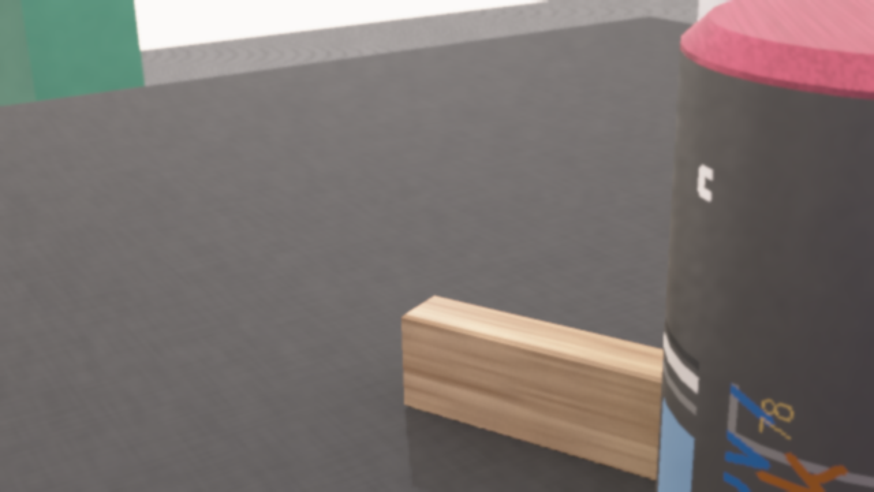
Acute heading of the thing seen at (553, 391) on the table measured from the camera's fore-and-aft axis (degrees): 57
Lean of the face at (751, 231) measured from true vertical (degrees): 0
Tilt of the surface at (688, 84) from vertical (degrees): 0
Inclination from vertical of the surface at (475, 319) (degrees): 90
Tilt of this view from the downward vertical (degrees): 69
